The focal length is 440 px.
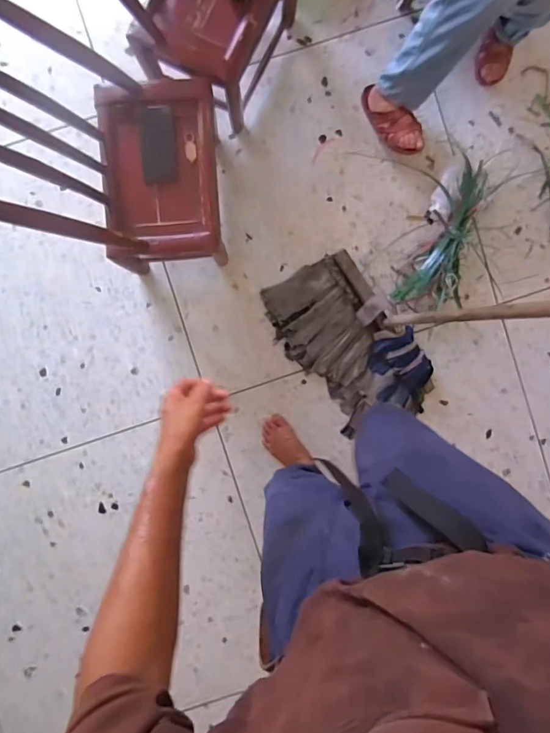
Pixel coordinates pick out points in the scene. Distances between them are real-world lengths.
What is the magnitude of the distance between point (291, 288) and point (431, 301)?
39.6cm

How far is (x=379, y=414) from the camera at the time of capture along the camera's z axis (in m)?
0.758

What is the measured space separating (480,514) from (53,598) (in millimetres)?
1357

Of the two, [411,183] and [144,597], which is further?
[411,183]

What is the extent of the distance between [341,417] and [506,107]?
1026 millimetres

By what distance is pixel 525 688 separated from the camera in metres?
0.230

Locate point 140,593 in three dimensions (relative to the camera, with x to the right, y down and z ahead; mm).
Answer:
(-131, 221, 446)

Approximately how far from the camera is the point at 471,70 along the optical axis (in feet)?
4.060

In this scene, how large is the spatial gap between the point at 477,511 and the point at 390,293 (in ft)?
2.659

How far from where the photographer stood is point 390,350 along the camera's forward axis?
4.126ft

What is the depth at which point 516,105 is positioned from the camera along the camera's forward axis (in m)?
1.271

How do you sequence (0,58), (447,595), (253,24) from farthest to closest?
(0,58) → (253,24) → (447,595)

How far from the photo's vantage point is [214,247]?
0.994 m

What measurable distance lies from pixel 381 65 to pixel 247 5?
0.457 metres

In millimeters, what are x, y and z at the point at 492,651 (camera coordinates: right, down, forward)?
(119, 155, 256)

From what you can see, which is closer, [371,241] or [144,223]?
[144,223]

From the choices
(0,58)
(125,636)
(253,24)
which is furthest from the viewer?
(0,58)

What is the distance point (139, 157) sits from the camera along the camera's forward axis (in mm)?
982

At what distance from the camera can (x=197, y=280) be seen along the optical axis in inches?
49.56

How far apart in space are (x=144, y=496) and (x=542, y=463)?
50.18 inches

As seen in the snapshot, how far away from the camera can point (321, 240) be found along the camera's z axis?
1274 millimetres

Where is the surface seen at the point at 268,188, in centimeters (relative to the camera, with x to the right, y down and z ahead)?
(-1.9, -51.5, 125.1)

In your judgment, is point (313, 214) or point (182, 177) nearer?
point (182, 177)
